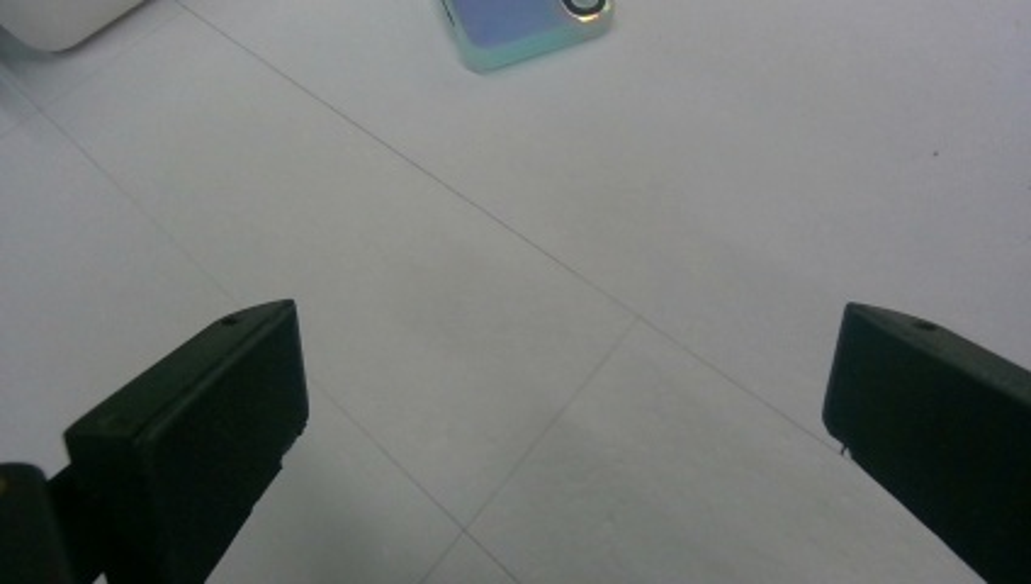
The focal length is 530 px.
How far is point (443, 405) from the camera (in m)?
0.182
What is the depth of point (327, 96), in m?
0.253
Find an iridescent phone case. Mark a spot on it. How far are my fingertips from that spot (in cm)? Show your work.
Where the fingertips would meet: pixel (556, 332), depth ≈ 11.2 cm
Iridescent phone case: pixel (506, 30), depth ≈ 24.7 cm
Forward = object depth − fingertip depth = 24.7 − 11.2 = 13.5 cm
Right of the fingertips ≈ -1.2 cm
Down from the fingertips ≈ -13.2 cm
Distance = √(forward² + right² + down²) = √(13.5² + (-1.2)² + (-13.2)²) = 18.9 cm
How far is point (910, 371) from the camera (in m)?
0.076
